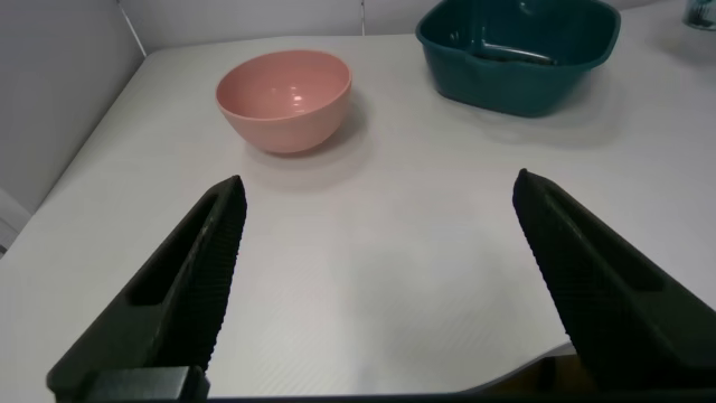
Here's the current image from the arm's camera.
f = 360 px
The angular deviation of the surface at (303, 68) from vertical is 19°.
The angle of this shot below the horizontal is 47°.
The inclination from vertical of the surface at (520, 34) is 9°.
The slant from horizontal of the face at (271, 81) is 64°.
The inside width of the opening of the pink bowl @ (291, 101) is 148 millimetres.
